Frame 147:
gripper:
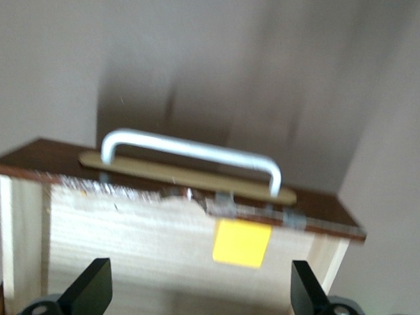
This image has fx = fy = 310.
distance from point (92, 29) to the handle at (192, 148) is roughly 0.22m
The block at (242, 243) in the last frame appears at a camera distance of 0.30m.
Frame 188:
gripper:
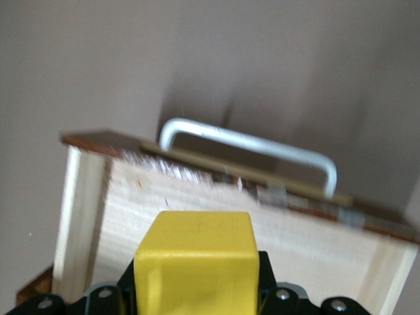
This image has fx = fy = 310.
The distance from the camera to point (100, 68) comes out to 0.45m.
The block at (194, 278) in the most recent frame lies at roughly 0.13m from the camera.
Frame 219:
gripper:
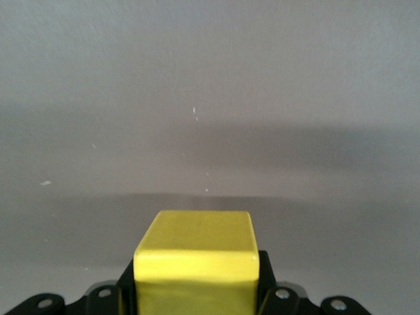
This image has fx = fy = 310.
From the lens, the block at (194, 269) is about 0.12m away.
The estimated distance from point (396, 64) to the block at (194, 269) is 0.19m.
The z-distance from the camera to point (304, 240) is 0.23m.
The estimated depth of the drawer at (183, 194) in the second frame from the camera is 0.34m.
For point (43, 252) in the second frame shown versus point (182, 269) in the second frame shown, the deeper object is point (43, 252) in the second frame shown.
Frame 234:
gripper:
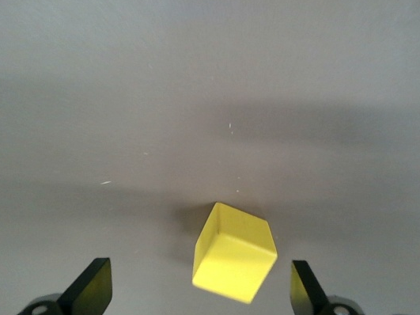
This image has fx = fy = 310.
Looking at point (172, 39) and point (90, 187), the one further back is point (90, 187).
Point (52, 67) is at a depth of 0.23m.
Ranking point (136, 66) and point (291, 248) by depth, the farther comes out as point (291, 248).
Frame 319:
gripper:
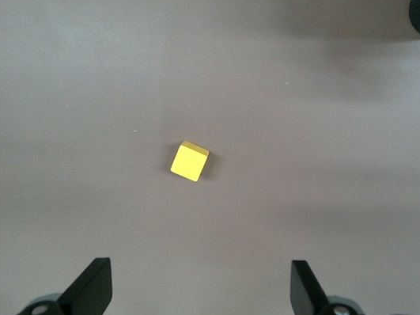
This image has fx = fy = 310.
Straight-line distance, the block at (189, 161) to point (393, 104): 0.37m.
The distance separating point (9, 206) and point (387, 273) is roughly 0.76m.
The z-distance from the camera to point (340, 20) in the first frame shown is 0.36m.
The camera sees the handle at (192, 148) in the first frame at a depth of 0.28m.
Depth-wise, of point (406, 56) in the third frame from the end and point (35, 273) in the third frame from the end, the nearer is point (406, 56) in the third frame from the end.
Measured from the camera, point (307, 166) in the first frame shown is 0.43m away.
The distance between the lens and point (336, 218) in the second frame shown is 0.24m.
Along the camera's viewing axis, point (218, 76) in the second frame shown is 0.41m out.
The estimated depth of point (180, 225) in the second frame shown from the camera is 0.15m.
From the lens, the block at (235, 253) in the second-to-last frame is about 0.22m away.
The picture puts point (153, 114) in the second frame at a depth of 0.45m.
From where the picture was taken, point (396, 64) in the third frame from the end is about 0.20m away.
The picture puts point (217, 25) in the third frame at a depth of 0.19m.
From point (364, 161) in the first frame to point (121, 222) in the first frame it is 0.34m.
